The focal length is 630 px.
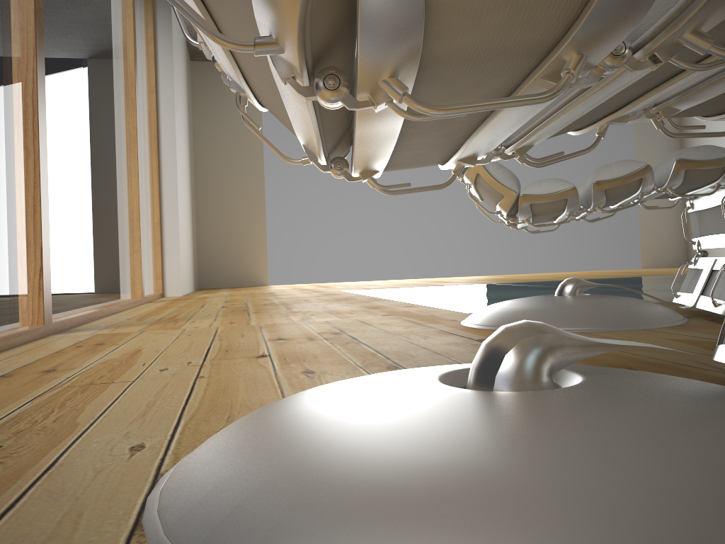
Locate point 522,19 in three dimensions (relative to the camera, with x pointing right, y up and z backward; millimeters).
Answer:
(73, 107, -287)

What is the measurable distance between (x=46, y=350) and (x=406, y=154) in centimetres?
115

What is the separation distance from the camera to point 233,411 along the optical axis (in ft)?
2.34

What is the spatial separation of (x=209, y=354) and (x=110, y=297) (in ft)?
5.86

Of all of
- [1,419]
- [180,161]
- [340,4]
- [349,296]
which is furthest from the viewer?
[180,161]

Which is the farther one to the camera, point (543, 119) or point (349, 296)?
point (349, 296)

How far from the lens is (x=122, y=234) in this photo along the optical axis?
124 inches

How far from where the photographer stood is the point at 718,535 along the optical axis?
0.90 ft

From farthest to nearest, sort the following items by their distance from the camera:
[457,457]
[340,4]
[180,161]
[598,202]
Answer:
[180,161] → [598,202] → [457,457] → [340,4]

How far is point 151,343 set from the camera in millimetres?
1462

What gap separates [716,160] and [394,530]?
1250 mm

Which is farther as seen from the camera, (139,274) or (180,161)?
(180,161)

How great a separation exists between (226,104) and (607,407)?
6826 mm

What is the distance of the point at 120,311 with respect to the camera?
9.57 feet

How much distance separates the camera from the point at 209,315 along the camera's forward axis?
2367 mm

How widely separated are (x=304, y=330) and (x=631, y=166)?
0.87 metres

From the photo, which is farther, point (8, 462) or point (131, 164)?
point (131, 164)

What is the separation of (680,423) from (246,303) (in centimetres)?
290

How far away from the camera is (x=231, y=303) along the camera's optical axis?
3.23 meters

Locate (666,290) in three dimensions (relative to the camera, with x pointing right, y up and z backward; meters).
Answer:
(1.37, -0.17, -2.82)

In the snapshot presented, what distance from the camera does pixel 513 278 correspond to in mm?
5685

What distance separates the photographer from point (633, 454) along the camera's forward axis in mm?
336

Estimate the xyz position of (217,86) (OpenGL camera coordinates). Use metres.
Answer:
(-1.57, 1.80, -6.79)
